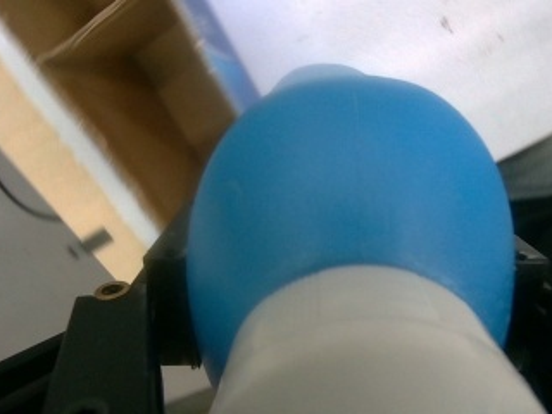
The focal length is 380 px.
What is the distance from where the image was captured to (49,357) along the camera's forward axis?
0.236 ft

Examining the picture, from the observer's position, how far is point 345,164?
6.9 centimetres

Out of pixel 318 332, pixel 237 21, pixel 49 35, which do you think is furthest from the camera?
pixel 237 21

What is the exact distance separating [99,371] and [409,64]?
1.314 feet

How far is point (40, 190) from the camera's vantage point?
46.5 centimetres

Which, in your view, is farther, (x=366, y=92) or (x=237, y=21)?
(x=237, y=21)

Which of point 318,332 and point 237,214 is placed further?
point 237,214

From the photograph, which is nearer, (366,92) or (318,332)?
(318,332)

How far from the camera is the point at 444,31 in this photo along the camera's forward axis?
36.6 centimetres

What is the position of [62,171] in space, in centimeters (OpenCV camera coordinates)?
(-25.3, -4.2, 45.2)

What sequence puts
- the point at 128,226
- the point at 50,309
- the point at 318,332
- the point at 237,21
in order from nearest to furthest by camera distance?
the point at 318,332
the point at 237,21
the point at 128,226
the point at 50,309

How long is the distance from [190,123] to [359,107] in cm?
36.0

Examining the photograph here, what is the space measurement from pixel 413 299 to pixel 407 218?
17 mm

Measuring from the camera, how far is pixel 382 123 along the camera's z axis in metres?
0.072

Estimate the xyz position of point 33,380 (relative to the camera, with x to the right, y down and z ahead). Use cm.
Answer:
(-4.5, 3.2, 7.0)

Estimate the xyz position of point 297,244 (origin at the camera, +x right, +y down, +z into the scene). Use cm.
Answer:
(0.4, 0.7, 6.6)

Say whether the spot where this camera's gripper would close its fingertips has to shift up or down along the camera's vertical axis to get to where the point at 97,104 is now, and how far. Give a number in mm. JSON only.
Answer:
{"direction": "up", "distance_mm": 83}

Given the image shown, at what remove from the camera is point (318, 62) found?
1.253 feet

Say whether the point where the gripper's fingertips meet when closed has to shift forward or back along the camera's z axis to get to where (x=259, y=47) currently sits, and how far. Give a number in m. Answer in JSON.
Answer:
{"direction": "forward", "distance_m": 0.267}

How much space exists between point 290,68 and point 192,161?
14.1cm

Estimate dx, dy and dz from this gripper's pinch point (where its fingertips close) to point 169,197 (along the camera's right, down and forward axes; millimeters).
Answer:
(-101, -15, 199)

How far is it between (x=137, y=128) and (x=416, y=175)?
294 millimetres

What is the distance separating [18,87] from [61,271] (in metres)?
1.000

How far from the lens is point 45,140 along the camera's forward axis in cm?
43.7

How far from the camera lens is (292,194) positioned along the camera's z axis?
69 mm

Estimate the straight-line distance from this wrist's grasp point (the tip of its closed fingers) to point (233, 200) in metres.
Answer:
0.046

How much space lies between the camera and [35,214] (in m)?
1.174
